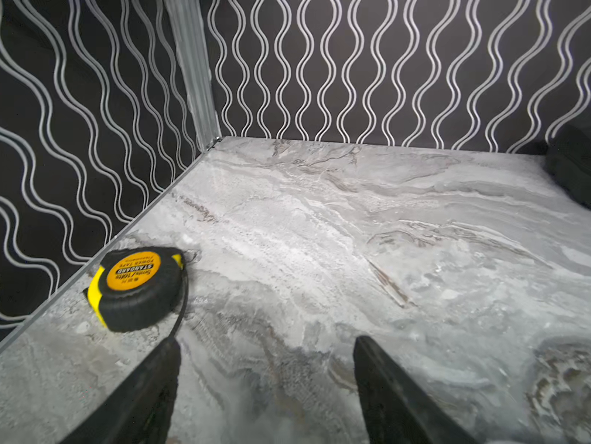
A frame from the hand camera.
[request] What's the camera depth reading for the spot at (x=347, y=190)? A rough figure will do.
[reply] 349mm
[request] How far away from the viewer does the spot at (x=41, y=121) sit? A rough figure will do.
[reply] 228mm
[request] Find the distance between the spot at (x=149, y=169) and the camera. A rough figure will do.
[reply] 387mm
